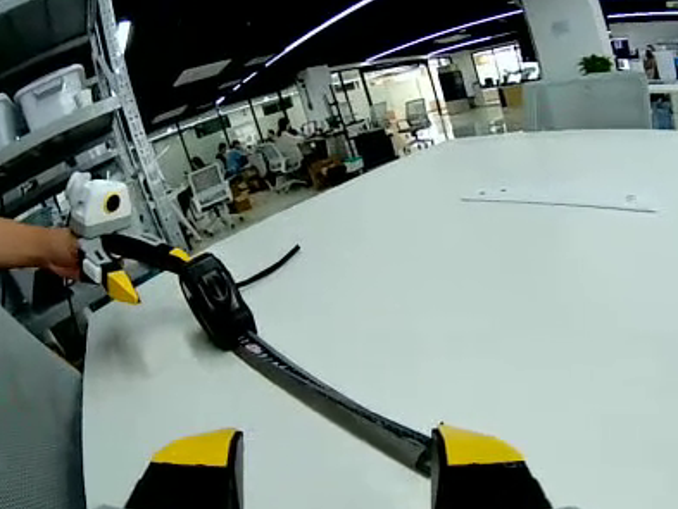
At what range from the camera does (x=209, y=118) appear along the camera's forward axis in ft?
17.000

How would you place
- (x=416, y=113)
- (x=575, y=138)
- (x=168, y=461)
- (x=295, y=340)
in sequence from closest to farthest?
1. (x=168, y=461)
2. (x=295, y=340)
3. (x=575, y=138)
4. (x=416, y=113)

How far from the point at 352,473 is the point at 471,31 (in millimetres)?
6072

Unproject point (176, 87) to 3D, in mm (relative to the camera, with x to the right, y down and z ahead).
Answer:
(-2499, -2592, 4832)

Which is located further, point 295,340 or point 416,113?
point 416,113

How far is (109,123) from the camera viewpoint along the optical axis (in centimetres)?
118.3

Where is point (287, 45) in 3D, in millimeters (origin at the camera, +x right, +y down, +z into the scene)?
(-793, -3205, 4925)

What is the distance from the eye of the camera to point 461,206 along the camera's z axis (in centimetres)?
50.6

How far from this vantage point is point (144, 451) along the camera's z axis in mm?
219

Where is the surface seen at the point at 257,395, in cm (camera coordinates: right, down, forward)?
(-6.1, 10.6, 25.5)

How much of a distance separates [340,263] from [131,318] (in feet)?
1.114

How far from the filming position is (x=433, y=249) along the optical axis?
40.0 centimetres

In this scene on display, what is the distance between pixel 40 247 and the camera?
0.371 metres

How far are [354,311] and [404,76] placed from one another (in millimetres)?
5689

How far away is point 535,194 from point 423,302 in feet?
0.942

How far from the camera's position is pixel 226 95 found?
5.192 meters

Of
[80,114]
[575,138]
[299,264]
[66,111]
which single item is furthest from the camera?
[66,111]

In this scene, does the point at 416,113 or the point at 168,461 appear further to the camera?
the point at 416,113

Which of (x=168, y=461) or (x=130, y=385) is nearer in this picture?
(x=168, y=461)

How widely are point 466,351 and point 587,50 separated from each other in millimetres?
5133

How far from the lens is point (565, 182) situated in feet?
1.535

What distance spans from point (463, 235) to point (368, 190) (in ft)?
1.267

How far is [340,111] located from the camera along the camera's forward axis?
523.0cm
